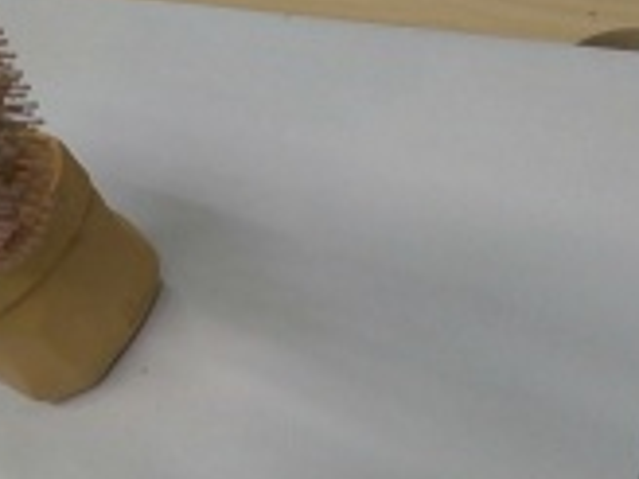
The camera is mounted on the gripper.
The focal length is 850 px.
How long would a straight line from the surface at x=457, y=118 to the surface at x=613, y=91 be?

55 mm

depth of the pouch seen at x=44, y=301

275 mm

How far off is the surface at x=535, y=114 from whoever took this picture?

348 mm

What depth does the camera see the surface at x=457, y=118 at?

357 mm

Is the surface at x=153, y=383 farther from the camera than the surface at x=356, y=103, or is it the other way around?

the surface at x=356, y=103

